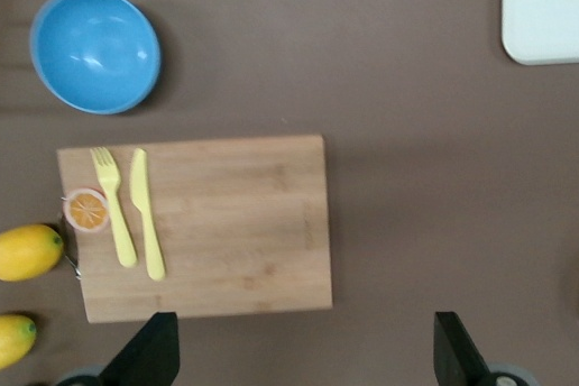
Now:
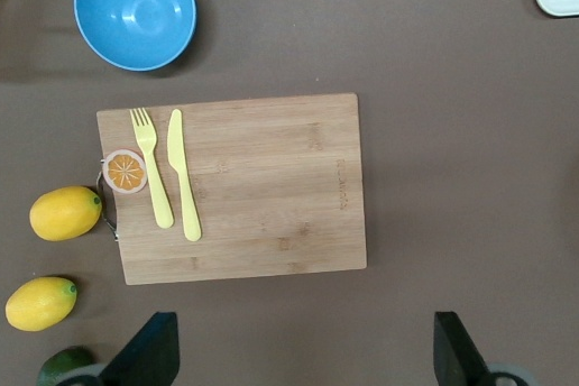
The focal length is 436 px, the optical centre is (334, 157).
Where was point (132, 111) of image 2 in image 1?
[94, 150]
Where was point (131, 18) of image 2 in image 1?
[93, 59]
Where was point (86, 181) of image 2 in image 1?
[47, 218]
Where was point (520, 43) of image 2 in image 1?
[486, 87]
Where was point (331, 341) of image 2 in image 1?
[296, 378]
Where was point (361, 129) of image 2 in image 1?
[328, 170]
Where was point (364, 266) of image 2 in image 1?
[330, 305]
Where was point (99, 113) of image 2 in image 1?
[60, 152]
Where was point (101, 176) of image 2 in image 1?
[62, 214]
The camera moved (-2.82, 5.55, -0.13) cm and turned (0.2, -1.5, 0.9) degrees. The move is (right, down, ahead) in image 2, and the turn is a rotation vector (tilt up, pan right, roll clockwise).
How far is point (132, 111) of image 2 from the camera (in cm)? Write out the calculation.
Same point in image 1: (94, 150)
Lens distortion: small
Corrected for the turn = (94, 150) rotated by (-0.2, 1.5, -0.9) degrees = (109, 155)
Shift in y = 155 - 111 = 44 px
Pixels from centre = 155 - 157 = -2 px
Depth = (focal length * move down - pixels from centre * move ahead) / shift = (436 * 5.55 - (-2) * (-0.13)) / 44 = (2419.8 - 0.26) / 44 = 2419.54 / 44 = 55.0 cm
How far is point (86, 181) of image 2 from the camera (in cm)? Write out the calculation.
Same point in image 1: (47, 218)
Lens distortion: small
Corrected for the turn = (47, 218) rotated by (-0.2, 1.5, -0.9) degrees = (64, 223)
Shift in y = 223 - 181 = 42 px
Pixels from centre = 223 - 157 = 66 px
Depth = (focal length * move down - pixels from centre * move ahead) / shift = (436 * 5.55 - 66 * (-0.13)) / 42 = (2419.8 - (-8.58)) / 42 = 2428.38 / 42 = 57.8 cm
